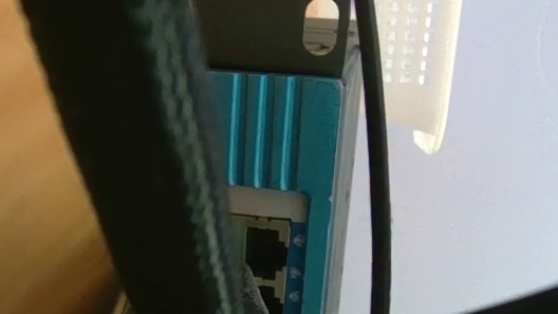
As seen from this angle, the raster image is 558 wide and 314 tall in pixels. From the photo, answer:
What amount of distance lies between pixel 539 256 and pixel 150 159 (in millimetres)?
817

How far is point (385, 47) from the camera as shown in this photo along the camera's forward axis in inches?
21.20

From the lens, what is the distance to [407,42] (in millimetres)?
535

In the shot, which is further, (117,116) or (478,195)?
(478,195)

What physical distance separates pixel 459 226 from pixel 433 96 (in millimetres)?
316

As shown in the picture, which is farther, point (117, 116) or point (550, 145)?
point (550, 145)

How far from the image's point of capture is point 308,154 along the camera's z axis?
147 millimetres

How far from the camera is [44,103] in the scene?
0.102m

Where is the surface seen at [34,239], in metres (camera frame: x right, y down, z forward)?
(-0.038, 0.013, 0.103)

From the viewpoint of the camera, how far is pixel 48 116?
0.343ft

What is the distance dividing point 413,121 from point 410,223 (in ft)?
0.994

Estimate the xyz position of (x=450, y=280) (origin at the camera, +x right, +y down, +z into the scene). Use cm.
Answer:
(19.7, 14.5, 81.9)

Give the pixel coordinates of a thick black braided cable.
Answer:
(108,43)

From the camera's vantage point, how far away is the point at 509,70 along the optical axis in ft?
2.553

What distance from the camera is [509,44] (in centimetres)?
77.5

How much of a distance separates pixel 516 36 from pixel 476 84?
63 millimetres

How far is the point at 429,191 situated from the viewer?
81.2cm
